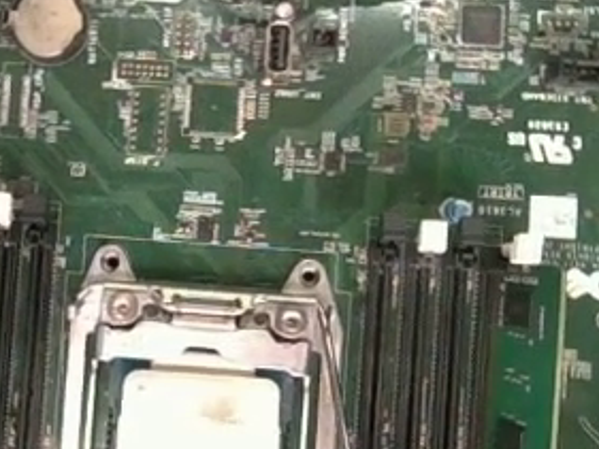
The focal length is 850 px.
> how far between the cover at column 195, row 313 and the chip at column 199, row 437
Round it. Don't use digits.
three centimetres
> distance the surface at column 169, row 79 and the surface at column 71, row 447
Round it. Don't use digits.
eleven centimetres
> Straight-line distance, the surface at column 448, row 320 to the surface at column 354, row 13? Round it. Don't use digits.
nine centimetres
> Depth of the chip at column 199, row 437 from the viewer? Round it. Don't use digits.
twenty-three centimetres
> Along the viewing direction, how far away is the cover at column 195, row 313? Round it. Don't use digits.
twenty-three centimetres
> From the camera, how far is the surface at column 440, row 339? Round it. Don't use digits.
twenty-four centimetres
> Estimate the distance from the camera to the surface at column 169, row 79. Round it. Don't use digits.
twenty-four centimetres
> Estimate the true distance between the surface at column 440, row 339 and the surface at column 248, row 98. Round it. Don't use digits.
nine centimetres
